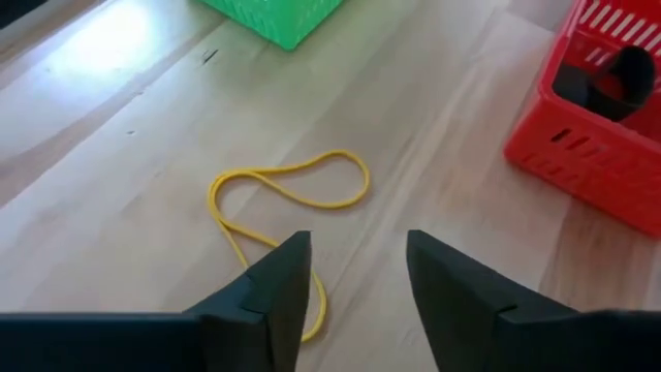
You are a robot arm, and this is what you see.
Measured from the camera, the surface at (x=333, y=279) is 14.7 cm away.
The range from the camera to the surface at (x=588, y=36) is 21.4 cm.
Between the surface at (x=608, y=96) and the surface at (x=584, y=173), the object deeper in the scene is the surface at (x=608, y=96).
In this image, the depth of the surface at (x=217, y=162) is roughly 16.7 cm.
Seen from the camera, the surface at (x=348, y=270) lies at a depth of 15.0 cm.
A straight line from the surface at (x=128, y=133) to the surface at (x=348, y=270) would be 13.0 cm long.
Seen from the camera, the surface at (x=128, y=133) lies at a depth of 17.0 cm.
